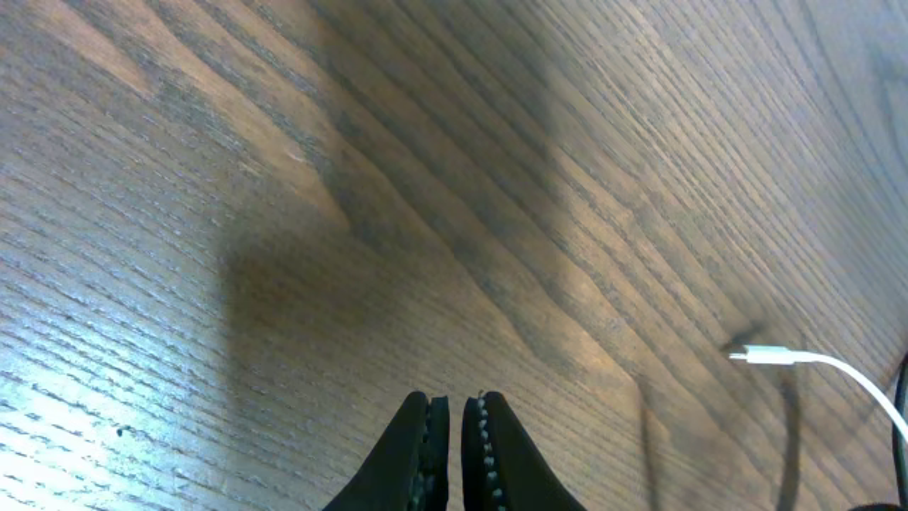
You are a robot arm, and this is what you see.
Input: Distance from the jaw tips to the wood grain at (358,200) along the approach axis?
a. 89 mm
b. 63 mm
c. 125 mm
Output: b
Input: Relative to my gripper, is the wood grain at (358,200) on the left or the right?
a. left
b. right
Output: a
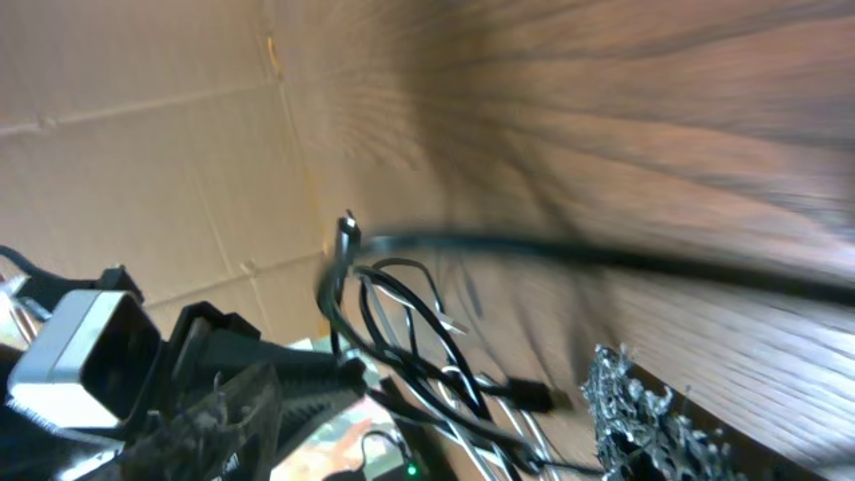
Input: Distance from the jaw tips to the wood grain at (633,122) along the approach axis?
a. 390 mm
b. 210 mm
c. 61 mm
d. 113 mm
Output: c
Input: Relative to my gripper, is the wood grain at (633,122) on the left or the right?
a. left
b. right
Output: b
